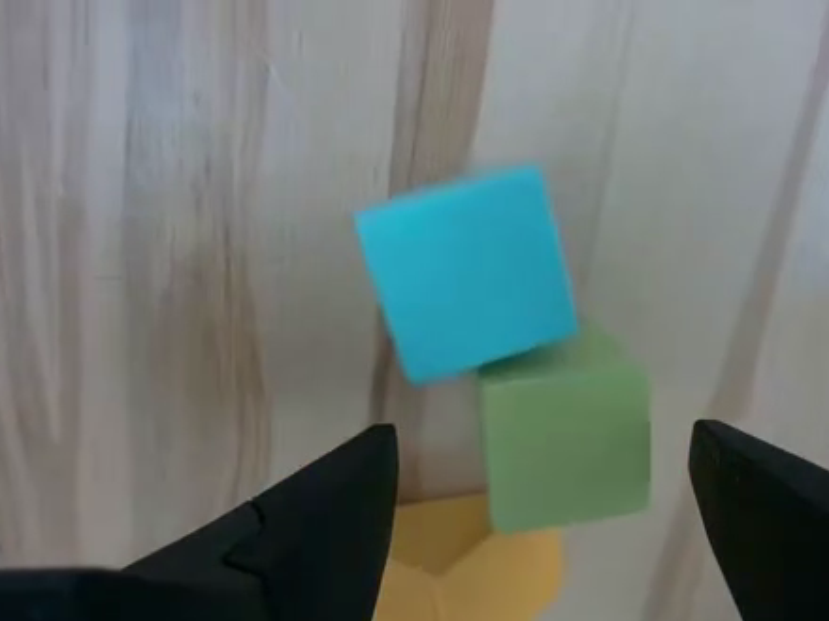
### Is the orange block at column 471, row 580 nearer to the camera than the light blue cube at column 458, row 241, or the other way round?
The light blue cube

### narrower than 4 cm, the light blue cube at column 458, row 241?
Yes

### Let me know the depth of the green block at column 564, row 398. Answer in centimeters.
About 10.1 cm

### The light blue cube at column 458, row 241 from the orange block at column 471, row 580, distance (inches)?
About 2.6 in

